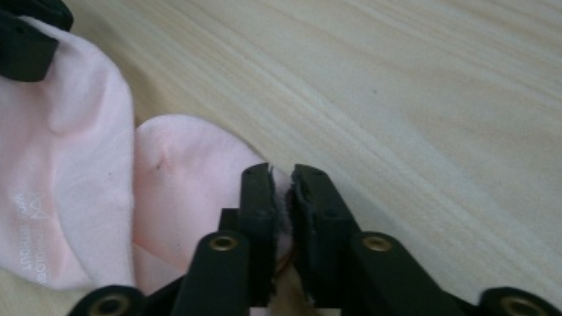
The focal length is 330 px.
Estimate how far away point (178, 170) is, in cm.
10.3
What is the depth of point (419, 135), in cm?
11.5
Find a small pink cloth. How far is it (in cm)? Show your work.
Pixel: (93, 213)
Opposite edges: (20, 276), (131, 104)
Size in pixels = √((131 − 20)² + (276 − 104)²) = 205 px
Actual size ≈ 6.3 cm
Distance from the camera = focal length × actual size / size in pixels = 330 × 6.3 / 205 = 10.1 cm
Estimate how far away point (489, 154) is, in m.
0.11
